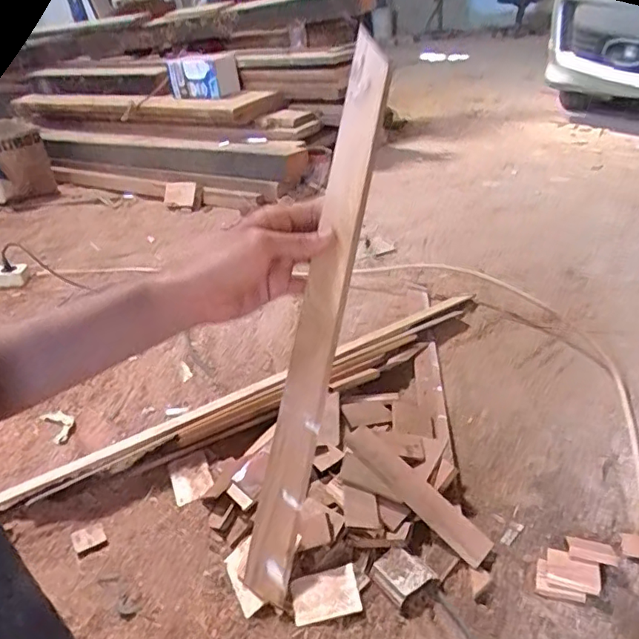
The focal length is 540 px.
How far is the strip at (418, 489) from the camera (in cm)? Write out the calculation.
Opposite edges: (352, 431), (484, 559)
Actual size ≈ 20.9 cm
Size in the image = √((484 − 352)² + (559 − 431)²) = 184 px
Depth = focal length × actual size ÷ size in the image = 540 × 20.9 ÷ 184 = 61.3 cm
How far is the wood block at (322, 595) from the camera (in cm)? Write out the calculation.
Opposite edges: (292, 606), (359, 589)
Actual size ≈ 7.1 cm
Size in the image = √((359 − 292)² + (606 − 589)²) = 69 px
Depth = focal length × actual size ÷ size in the image = 540 × 7.1 ÷ 69 = 55.6 cm
